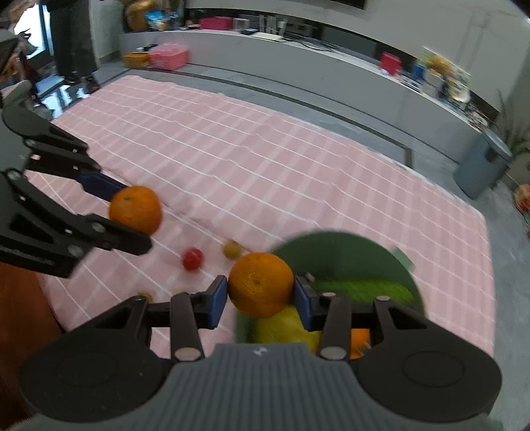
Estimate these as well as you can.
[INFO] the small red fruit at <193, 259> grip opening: 0.029 metres
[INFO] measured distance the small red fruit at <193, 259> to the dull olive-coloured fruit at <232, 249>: 0.049 metres
